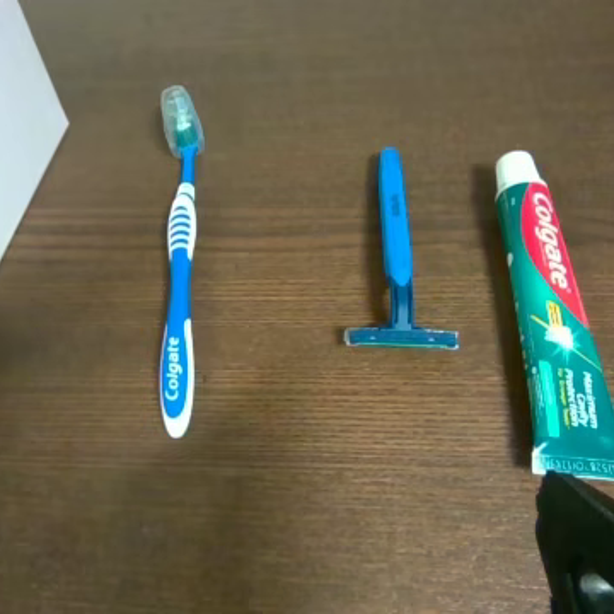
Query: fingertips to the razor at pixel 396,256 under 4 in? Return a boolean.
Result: false
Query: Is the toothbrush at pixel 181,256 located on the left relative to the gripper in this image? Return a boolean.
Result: true
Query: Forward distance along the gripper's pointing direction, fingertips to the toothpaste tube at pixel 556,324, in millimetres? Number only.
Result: 112
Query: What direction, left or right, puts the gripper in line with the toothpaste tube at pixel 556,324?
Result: right
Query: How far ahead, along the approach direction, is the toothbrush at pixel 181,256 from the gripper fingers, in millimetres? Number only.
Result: 161
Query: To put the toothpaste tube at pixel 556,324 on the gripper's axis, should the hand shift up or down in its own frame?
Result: down
